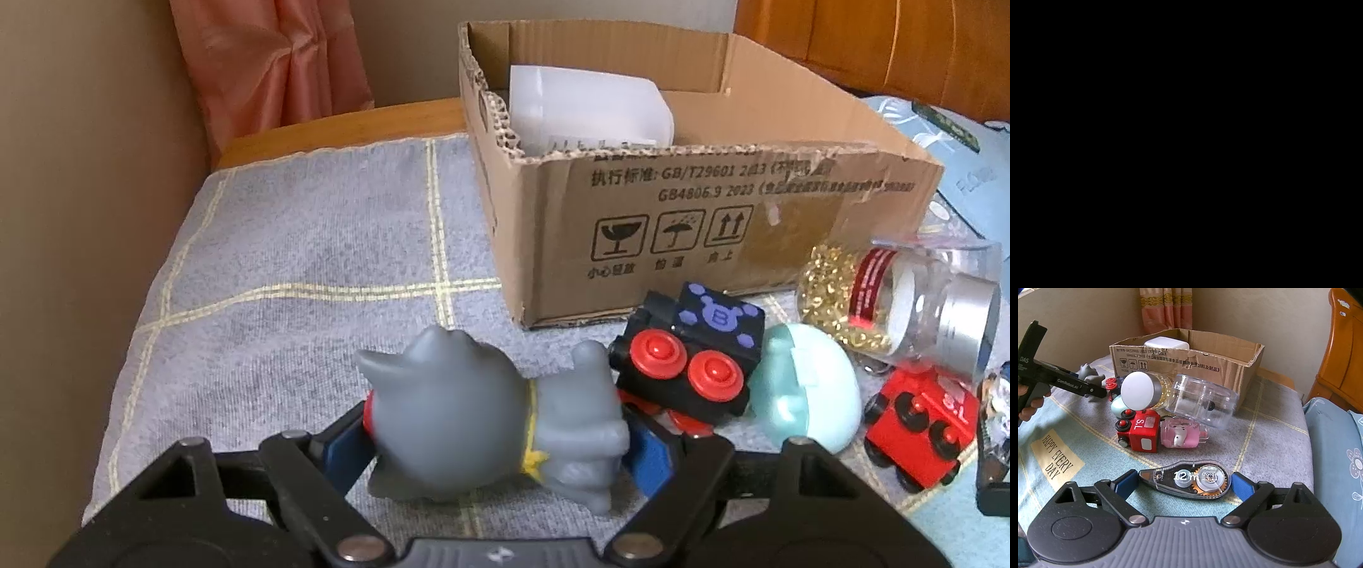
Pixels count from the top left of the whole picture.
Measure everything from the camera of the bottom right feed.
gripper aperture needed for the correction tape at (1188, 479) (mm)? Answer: It measures about 33 mm.
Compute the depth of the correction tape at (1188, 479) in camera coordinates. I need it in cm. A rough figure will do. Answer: I'd estimate 13 cm.
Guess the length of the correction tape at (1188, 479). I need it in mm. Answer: I'd say 79 mm.
